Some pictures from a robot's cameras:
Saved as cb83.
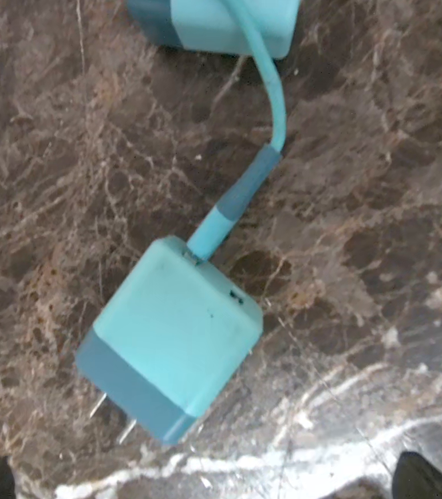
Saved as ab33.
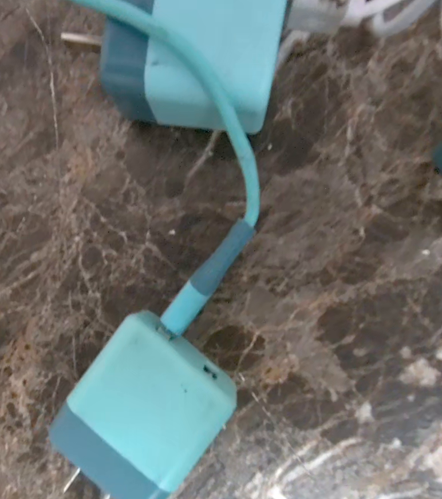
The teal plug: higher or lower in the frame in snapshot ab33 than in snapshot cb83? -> Lower
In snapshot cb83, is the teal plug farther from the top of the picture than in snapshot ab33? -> No
